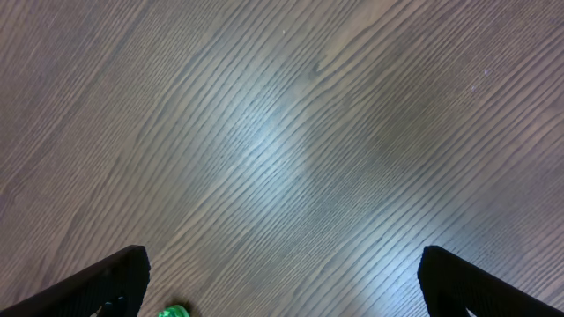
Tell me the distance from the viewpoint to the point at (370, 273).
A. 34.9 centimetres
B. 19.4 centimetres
A
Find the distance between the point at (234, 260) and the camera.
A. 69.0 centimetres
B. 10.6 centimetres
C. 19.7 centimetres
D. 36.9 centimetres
D
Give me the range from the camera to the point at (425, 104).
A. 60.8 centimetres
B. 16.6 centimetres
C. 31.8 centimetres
C
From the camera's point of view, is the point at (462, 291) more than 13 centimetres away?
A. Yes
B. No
B
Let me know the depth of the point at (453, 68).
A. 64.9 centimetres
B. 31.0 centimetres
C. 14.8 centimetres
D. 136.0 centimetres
B
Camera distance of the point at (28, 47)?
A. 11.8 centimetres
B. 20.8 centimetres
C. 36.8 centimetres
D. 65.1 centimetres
C
